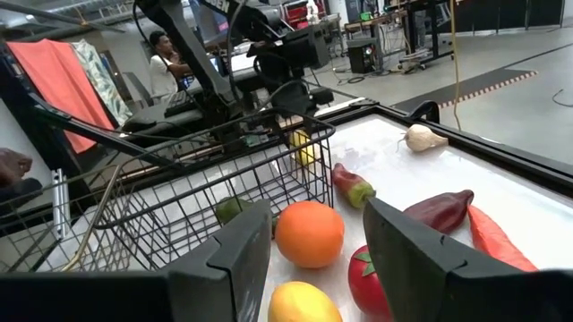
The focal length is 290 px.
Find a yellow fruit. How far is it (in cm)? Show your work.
Position in the image: (301, 304)
Edges: (270, 301), (331, 301)
Size in pixels = 331 - 270 = 61 px
Real size ~ 5.1 cm
Distance from the camera = focal length * real size / size in pixels = 290 * 5.1 / 61 = 24.2 cm
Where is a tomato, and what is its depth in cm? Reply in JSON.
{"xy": [367, 291], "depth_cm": 23.1}
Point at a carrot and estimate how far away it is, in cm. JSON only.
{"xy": [492, 241], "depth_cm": 26.6}
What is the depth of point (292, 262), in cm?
32.0
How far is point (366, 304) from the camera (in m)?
0.234
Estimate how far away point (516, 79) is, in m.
3.074
